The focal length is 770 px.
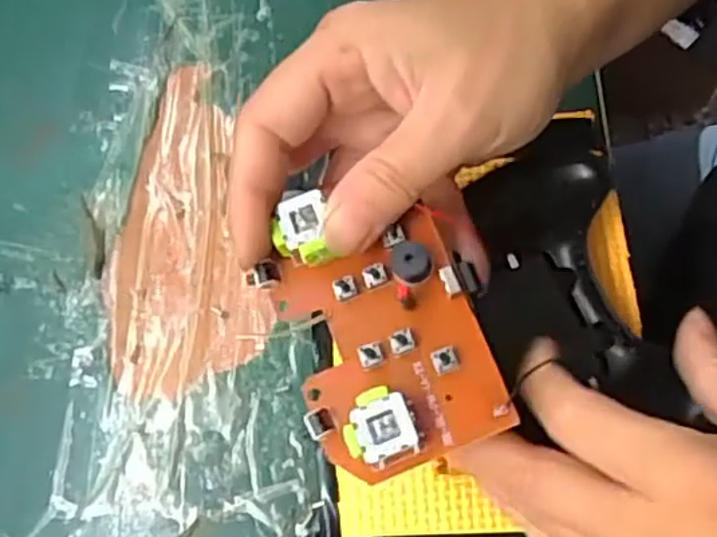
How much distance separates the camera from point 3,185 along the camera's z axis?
0.36 meters

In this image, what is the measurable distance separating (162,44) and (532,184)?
194mm

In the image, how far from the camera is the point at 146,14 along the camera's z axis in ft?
1.27

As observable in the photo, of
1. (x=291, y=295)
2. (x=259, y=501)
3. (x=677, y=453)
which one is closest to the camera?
(x=677, y=453)

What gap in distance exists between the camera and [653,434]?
214 mm

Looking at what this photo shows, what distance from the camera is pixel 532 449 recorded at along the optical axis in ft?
0.77

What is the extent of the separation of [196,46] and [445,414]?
238 millimetres

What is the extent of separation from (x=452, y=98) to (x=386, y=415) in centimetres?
9.3

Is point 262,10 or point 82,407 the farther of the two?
point 262,10

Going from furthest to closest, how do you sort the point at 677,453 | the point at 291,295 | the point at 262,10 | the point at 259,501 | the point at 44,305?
the point at 262,10, the point at 44,305, the point at 259,501, the point at 291,295, the point at 677,453

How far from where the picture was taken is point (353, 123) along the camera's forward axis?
260 millimetres

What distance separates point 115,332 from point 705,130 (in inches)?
16.50

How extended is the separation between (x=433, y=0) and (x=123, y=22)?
20.2cm

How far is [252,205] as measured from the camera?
0.778ft

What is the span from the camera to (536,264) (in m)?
0.29

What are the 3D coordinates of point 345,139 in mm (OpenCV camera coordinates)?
(-4, -44, 266)

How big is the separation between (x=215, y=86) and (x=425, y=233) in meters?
0.17

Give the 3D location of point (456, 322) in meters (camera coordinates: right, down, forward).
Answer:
(0.029, 0.016, 0.230)

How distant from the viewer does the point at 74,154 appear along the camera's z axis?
366mm

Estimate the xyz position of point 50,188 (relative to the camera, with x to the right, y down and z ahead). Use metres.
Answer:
(-0.135, -0.036, 0.360)

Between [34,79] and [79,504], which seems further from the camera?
[34,79]

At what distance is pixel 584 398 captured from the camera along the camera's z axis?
0.738ft

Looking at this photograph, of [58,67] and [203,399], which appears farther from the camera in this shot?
[58,67]
